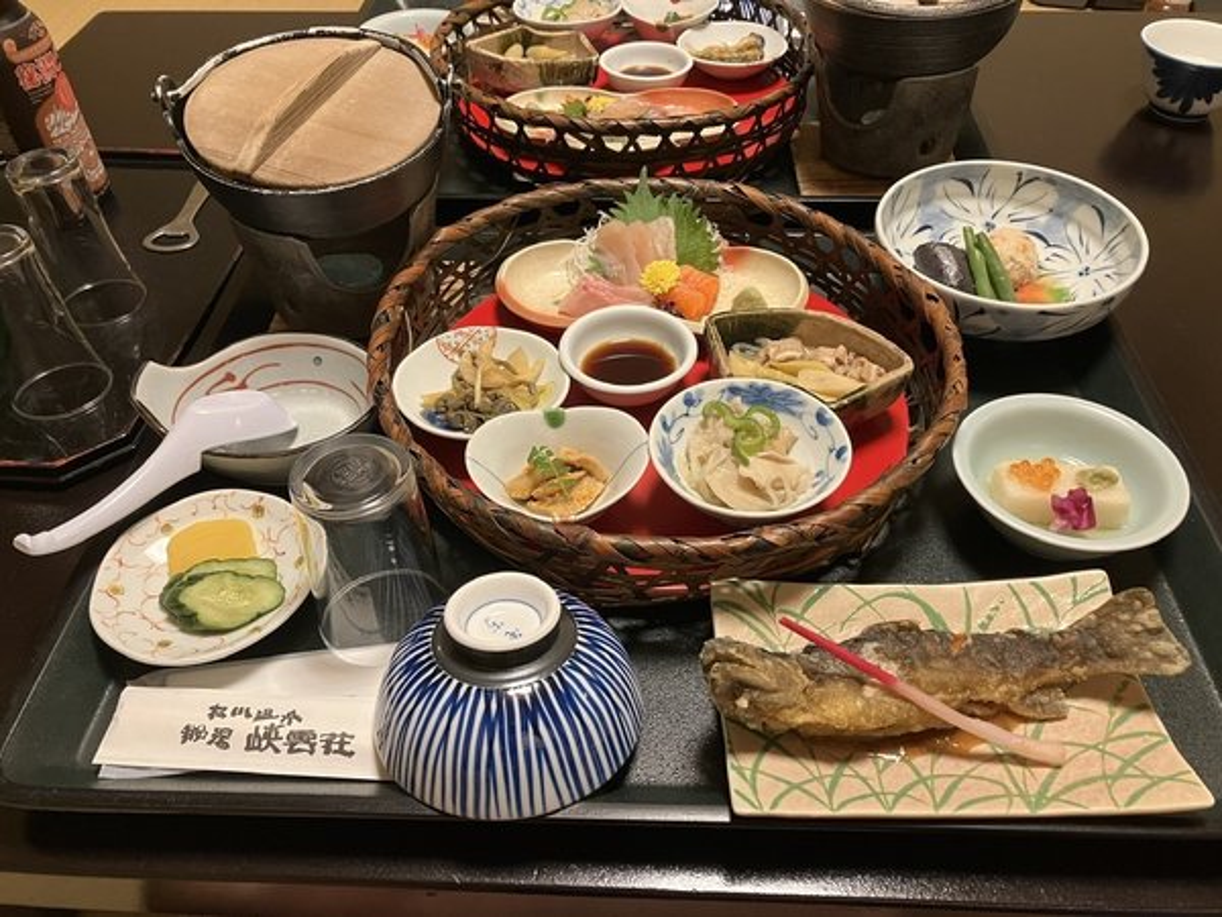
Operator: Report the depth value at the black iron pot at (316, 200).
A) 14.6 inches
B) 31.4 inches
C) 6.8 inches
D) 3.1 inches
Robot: B) 31.4 inches
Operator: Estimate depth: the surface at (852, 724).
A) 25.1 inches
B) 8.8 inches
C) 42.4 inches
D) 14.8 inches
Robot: A) 25.1 inches
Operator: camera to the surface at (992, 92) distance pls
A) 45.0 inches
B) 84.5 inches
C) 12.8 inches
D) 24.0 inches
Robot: A) 45.0 inches
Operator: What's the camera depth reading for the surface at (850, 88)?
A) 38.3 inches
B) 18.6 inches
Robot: A) 38.3 inches
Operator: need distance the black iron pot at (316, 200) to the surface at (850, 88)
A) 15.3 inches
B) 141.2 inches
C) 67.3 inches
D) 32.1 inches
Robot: A) 15.3 inches
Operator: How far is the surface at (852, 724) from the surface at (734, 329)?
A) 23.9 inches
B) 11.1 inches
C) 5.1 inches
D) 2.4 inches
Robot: B) 11.1 inches
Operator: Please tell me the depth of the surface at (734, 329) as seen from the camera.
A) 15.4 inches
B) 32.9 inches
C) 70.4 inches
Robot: B) 32.9 inches
